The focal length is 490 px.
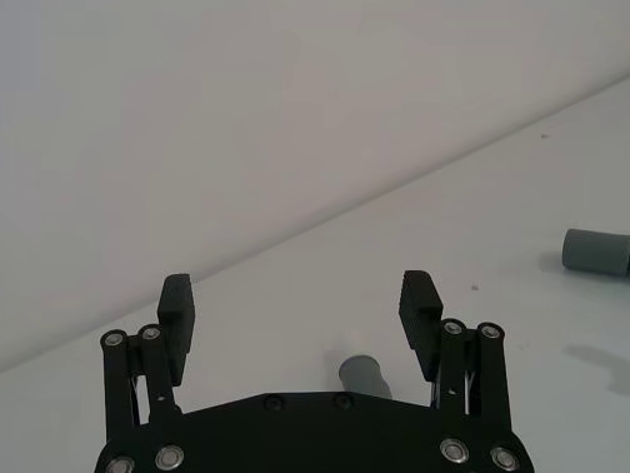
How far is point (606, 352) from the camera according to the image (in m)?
0.299

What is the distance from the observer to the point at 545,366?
291 mm

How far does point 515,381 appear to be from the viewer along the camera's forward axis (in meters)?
0.283

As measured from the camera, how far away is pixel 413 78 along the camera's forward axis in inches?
19.34

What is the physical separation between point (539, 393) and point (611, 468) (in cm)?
4.7

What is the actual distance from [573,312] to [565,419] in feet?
0.292

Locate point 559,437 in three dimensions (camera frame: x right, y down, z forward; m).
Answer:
(0.121, 0.100, 0.252)

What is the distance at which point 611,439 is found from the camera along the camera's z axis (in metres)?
0.251

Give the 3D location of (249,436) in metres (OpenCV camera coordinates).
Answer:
(-0.014, 0.042, 0.104)

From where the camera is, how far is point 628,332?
312mm

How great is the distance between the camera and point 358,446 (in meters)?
0.102

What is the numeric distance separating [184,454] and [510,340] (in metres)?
0.254

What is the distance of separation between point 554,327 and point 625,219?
15.8cm

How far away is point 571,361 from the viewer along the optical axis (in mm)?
294

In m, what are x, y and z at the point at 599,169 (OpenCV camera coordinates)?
(0.274, -0.065, 0.492)

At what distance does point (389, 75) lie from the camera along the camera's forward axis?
0.467 meters
